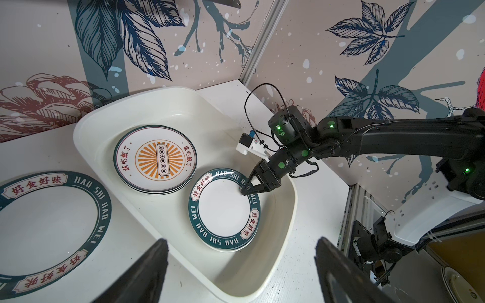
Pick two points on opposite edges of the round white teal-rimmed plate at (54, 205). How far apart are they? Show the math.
Actual span ≈ 17.6 cm
Edges: (55, 171), (55, 281)
Span in pixels = 281 − 171 = 110 px
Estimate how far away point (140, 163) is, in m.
0.398
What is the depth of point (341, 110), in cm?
69.6
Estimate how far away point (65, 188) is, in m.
0.322
